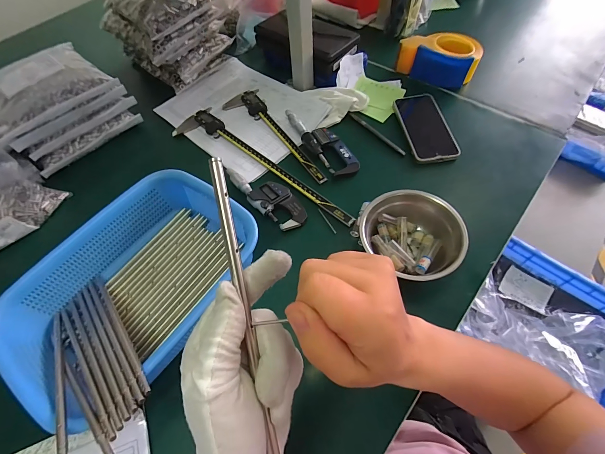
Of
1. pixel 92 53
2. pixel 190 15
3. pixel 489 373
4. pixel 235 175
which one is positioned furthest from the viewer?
pixel 92 53

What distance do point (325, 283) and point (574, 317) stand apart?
76.9cm

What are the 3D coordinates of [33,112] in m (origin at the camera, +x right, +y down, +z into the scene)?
(-0.410, -0.174, 0.459)

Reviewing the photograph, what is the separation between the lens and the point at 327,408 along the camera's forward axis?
322mm

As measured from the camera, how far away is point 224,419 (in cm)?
15.2

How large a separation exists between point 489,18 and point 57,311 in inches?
76.68

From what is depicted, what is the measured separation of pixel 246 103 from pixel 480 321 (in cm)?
67.6

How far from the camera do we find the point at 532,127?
493 mm

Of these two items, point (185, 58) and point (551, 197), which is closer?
point (185, 58)

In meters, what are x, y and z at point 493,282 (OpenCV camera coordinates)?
(0.456, 0.131, 0.715)

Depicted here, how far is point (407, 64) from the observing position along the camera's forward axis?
57.8 centimetres

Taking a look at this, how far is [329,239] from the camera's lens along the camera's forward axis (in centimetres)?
43.8

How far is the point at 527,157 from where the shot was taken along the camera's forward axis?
46.6 centimetres

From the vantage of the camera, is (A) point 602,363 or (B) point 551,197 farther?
(B) point 551,197

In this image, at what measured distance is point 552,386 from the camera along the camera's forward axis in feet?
0.811

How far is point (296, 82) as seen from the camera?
578 millimetres

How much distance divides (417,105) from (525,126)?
0.175m

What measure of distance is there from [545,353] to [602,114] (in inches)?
46.46

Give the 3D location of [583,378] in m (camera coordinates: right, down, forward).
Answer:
(0.475, 0.255, 0.506)

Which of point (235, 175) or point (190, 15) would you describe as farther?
point (190, 15)

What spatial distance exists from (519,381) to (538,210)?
53.89 inches

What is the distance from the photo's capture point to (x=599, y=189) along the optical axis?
1138 millimetres

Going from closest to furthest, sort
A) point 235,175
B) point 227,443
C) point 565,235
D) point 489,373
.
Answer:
1. point 227,443
2. point 489,373
3. point 235,175
4. point 565,235
